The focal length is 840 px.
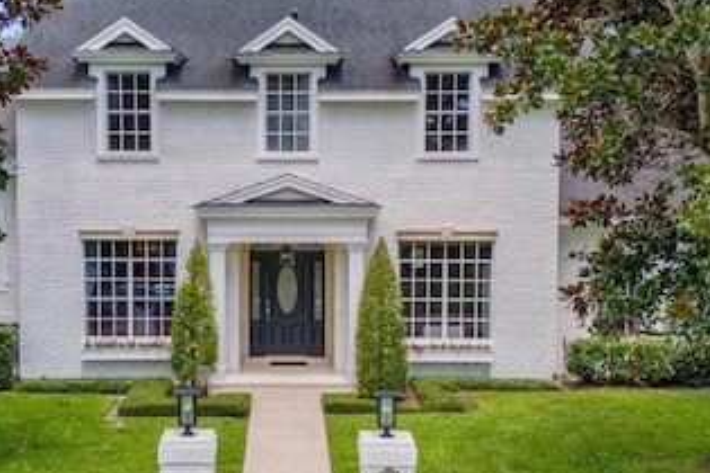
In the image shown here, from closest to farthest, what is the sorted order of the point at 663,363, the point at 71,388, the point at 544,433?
1. the point at 663,363
2. the point at 544,433
3. the point at 71,388

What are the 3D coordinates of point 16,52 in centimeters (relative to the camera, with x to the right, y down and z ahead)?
(-497, -270, 1190)

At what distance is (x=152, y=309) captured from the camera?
17.8m

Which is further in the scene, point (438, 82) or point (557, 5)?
point (438, 82)

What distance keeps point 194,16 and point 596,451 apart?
41.3ft

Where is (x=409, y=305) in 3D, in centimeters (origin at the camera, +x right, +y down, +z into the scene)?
(113, 150, 1832)

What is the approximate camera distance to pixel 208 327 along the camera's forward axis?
16540 millimetres

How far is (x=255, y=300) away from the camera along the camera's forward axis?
18.6m

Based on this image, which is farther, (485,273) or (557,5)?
(485,273)

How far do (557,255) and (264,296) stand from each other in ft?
21.3

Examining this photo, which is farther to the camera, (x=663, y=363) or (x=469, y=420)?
(x=469, y=420)

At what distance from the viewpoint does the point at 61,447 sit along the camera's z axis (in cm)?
1268

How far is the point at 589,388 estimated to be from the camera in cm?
1806

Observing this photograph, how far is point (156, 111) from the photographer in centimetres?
1744

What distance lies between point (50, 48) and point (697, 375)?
1542 centimetres

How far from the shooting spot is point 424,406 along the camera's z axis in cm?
1553

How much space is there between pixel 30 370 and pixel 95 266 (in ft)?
8.63

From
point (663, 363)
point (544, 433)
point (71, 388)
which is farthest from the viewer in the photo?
point (71, 388)

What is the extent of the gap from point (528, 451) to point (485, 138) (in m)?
7.39

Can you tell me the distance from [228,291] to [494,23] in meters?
8.86

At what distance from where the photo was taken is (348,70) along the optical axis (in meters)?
18.1

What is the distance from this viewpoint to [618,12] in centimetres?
1104

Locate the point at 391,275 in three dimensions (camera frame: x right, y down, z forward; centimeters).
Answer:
(69, 79, 1684)
